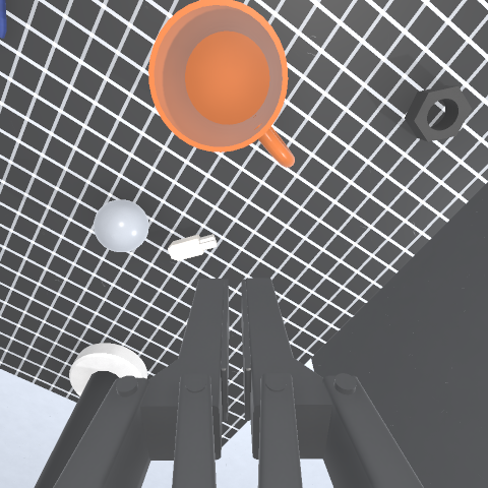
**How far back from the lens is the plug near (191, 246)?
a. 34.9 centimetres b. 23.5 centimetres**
a.

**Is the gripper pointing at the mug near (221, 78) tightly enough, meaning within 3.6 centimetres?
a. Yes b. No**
b.

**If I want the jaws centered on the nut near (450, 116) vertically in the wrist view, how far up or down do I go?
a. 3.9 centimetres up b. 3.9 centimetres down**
a.

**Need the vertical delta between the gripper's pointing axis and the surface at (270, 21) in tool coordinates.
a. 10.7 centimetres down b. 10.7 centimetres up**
b.

